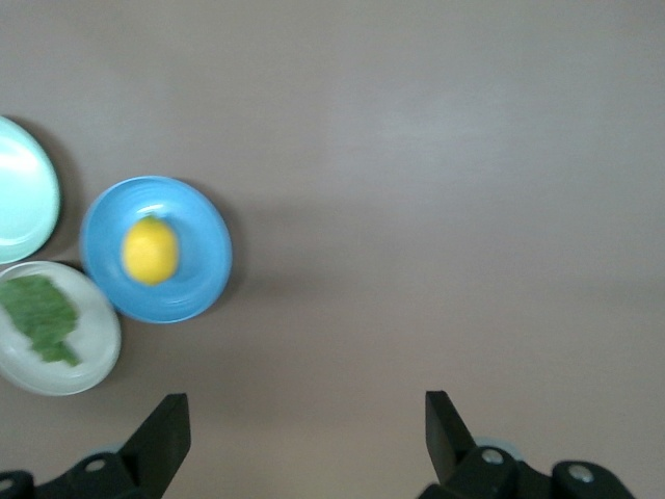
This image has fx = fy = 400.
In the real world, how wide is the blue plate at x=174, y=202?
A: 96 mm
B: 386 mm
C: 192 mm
C
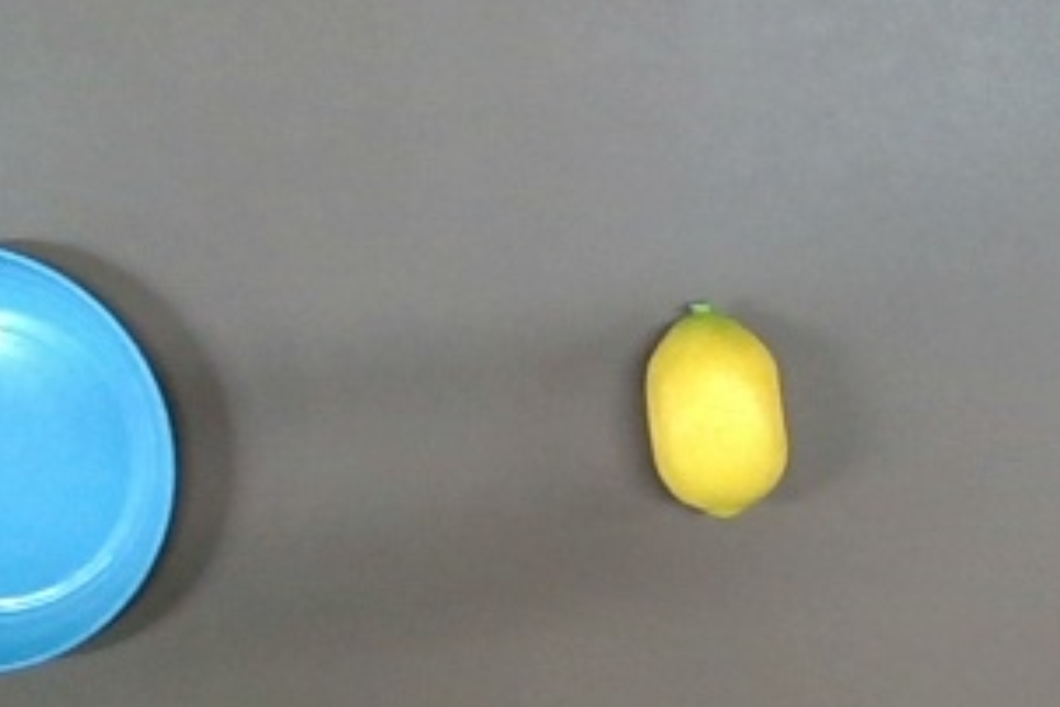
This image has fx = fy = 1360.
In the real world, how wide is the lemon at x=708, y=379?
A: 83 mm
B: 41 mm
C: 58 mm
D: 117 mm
C
